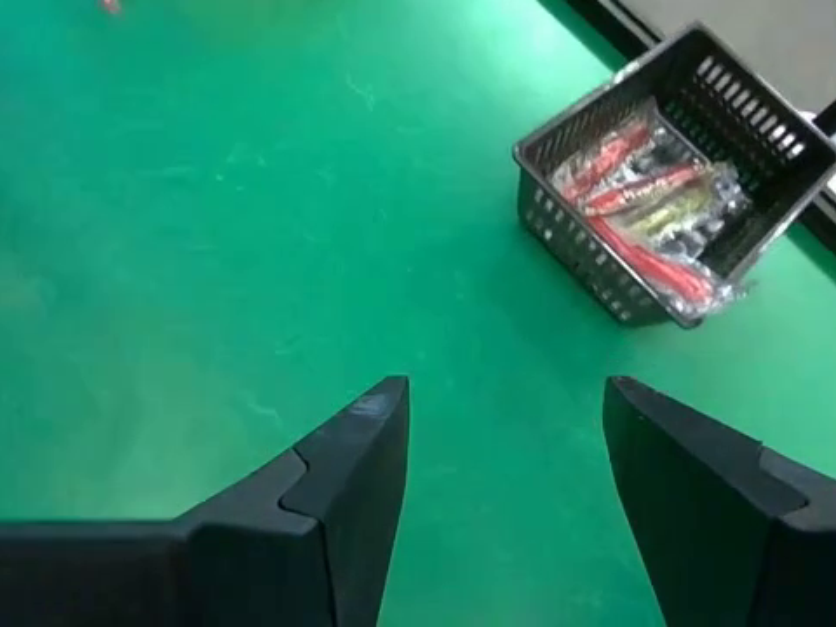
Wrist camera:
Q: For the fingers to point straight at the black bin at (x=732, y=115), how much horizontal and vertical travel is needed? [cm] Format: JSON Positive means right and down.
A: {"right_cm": 14.0, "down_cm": -4.8}
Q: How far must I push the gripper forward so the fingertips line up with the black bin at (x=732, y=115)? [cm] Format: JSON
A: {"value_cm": 24.5}
